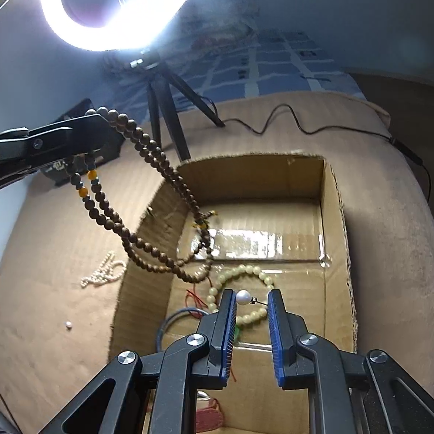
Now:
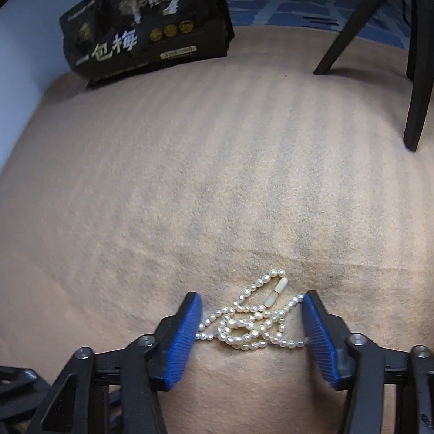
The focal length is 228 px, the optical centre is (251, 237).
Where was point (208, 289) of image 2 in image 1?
[94, 265]
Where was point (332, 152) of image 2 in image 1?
[141, 202]
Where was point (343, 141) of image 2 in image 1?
[148, 194]
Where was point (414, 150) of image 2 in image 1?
hidden
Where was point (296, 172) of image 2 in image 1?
[125, 215]
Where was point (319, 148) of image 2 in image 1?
[136, 202]
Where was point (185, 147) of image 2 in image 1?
hidden
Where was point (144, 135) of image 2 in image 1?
[81, 213]
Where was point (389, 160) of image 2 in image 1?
hidden
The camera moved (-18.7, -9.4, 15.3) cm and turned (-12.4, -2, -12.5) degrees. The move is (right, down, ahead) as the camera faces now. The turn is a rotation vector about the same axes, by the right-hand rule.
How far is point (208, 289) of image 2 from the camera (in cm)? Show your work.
Match in image 1: (94, 265)
Lens distortion: too large to triangulate
Depth: about 11.8 cm
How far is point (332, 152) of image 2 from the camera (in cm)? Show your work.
Match in image 1: (141, 202)
Lens distortion: too large to triangulate
Depth: about 14.0 cm
